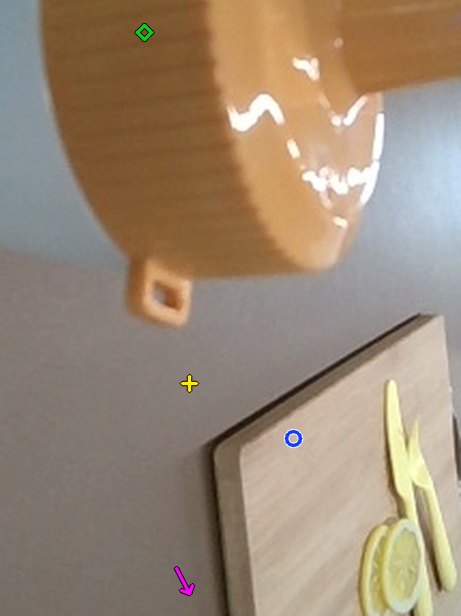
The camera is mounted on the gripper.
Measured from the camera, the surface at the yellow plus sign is forty-one centimetres away.
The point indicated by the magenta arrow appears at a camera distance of forty-one centimetres.
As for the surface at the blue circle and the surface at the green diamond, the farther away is the surface at the blue circle.
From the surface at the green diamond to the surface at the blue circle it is forty centimetres.
